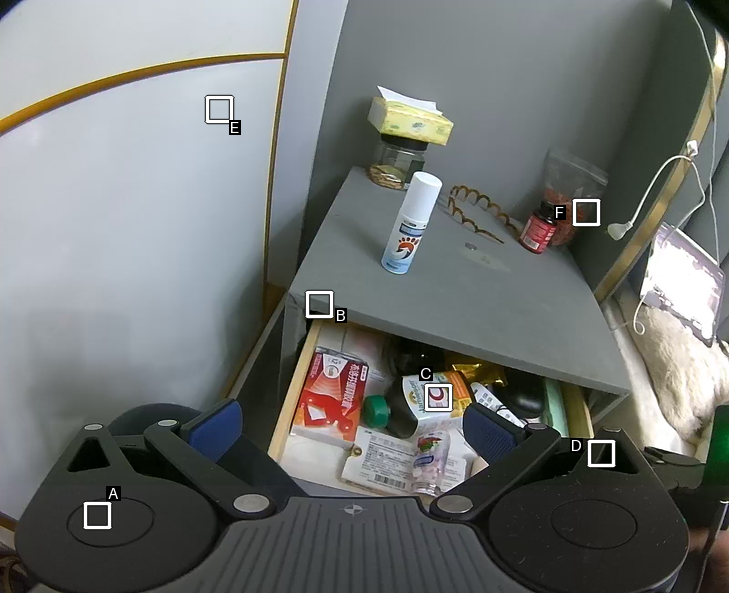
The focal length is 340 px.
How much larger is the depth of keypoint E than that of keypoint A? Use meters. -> about 0.255 metres
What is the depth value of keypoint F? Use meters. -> about 0.528 metres
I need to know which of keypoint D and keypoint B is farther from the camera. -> keypoint B
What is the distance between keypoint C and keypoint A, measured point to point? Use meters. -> about 0.391 metres
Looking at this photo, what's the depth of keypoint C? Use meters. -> about 0.404 metres
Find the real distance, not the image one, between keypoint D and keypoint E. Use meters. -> about 0.430 metres
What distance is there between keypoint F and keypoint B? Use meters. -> about 0.560 metres
